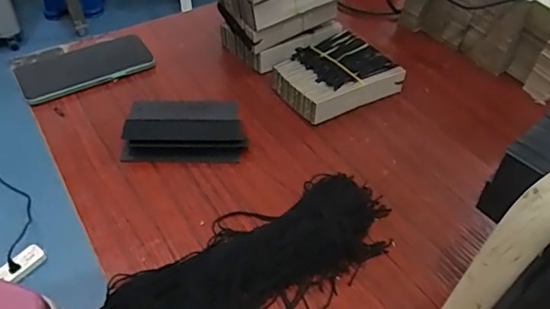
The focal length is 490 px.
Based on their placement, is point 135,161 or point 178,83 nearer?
point 135,161

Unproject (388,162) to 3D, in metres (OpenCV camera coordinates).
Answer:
(0.122, 0.009, 0.524)

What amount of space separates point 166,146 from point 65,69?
21.3 cm

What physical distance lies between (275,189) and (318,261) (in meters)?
0.09

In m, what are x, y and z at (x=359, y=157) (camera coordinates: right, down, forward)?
(0.091, 0.003, 0.523)

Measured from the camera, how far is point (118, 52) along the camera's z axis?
2.085ft

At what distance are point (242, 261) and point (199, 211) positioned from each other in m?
0.09

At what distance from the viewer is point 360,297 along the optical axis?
0.41 m

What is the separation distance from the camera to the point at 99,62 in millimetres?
626

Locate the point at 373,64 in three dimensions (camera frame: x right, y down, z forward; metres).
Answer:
(0.119, -0.109, 0.588)

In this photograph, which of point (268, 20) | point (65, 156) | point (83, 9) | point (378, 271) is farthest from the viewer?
point (83, 9)

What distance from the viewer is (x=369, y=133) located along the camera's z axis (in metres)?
0.55

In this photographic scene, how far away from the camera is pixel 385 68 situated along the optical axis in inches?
23.01

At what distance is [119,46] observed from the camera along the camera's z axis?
0.65 metres

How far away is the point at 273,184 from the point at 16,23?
2184mm

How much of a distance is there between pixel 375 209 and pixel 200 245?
16.9 centimetres

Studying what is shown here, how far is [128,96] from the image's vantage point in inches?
24.13

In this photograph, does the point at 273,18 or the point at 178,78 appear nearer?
the point at 273,18

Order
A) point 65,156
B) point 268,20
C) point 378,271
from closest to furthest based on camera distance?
point 378,271 → point 65,156 → point 268,20

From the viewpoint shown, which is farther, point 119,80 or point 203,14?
point 203,14

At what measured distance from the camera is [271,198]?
47.6 cm

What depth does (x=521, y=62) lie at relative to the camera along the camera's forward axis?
1.998 ft

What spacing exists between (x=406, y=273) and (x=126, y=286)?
0.783ft
